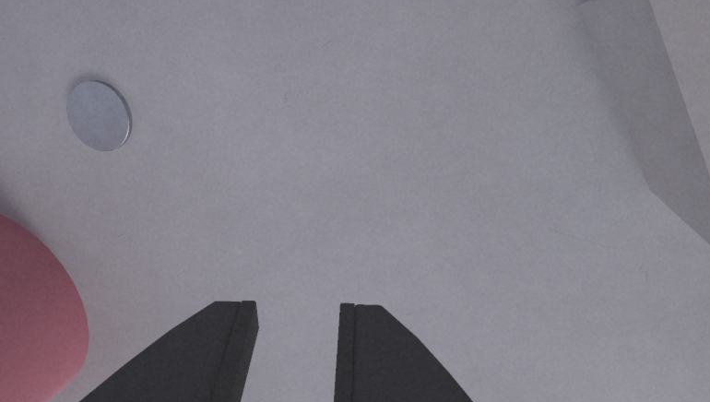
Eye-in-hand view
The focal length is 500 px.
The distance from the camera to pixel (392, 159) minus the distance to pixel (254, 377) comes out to -3.9 cm.
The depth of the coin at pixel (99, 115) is 16.4 cm.
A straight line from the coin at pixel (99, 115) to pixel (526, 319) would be 15.3 cm long.
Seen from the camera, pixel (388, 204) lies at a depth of 15.4 cm.
